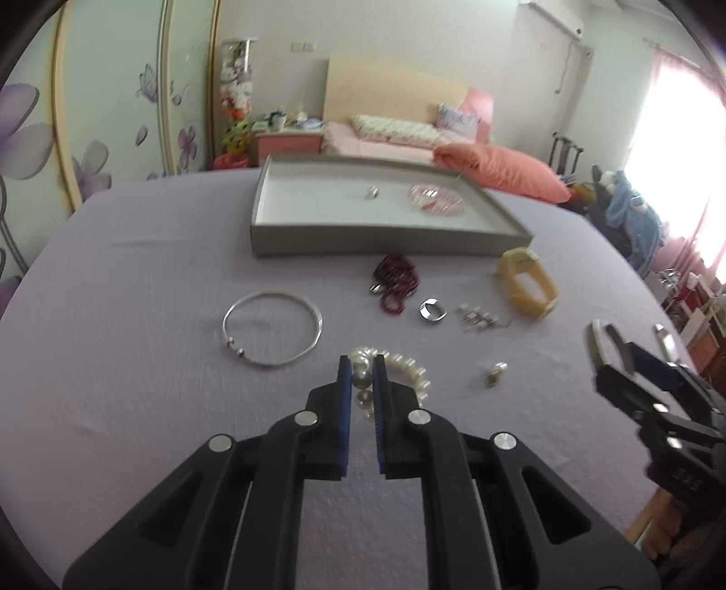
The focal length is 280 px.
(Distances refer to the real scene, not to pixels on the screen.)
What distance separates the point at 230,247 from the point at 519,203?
0.541 m

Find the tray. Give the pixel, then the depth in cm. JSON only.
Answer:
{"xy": [363, 244], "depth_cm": 26.1}

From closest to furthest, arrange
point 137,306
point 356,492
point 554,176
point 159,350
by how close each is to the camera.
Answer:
point 356,492, point 159,350, point 137,306, point 554,176

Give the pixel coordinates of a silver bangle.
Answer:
[272, 332]

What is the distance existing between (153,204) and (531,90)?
320.3 cm

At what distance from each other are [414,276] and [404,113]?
2.221m

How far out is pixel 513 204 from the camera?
1.562 ft

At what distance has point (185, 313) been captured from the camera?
18.8cm

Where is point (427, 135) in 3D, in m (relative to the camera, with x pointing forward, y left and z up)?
(1.711, -0.467, 1.144)

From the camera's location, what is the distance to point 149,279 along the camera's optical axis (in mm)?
205

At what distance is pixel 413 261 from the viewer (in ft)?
0.910

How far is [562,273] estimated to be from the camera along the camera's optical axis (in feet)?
1.071

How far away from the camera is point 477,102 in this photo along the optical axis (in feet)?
6.175

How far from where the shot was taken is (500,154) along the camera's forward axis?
121.3cm

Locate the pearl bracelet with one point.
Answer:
[409, 370]

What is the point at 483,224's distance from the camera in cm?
36.8

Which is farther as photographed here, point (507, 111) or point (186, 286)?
point (507, 111)

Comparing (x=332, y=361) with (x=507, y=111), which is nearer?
(x=332, y=361)

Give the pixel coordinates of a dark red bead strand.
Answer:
[395, 282]

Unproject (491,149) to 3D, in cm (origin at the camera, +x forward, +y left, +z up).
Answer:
(126.7, -71.3, 81.0)

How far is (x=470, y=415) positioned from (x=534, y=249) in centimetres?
30.2

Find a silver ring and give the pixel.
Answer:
[432,310]
